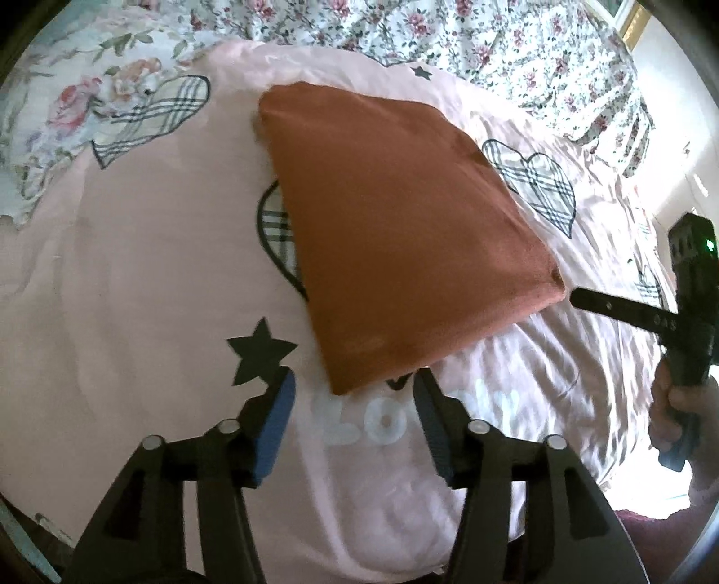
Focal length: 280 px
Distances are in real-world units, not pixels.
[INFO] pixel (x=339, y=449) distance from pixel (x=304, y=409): 1.4 in
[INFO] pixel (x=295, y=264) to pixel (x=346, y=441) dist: 5.5 in
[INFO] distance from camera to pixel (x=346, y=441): 6.8 in
